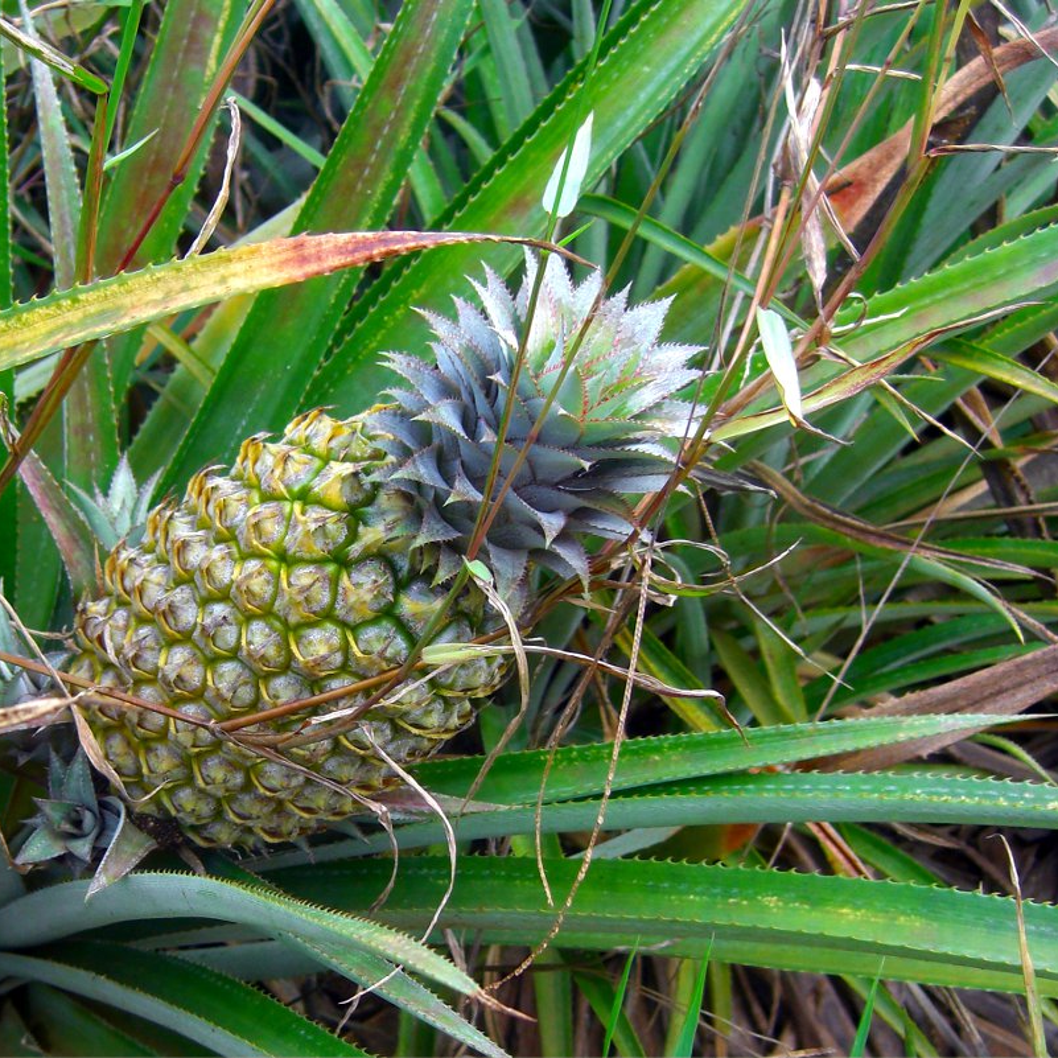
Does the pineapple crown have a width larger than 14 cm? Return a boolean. false
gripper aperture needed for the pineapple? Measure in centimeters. about 11.7 cm
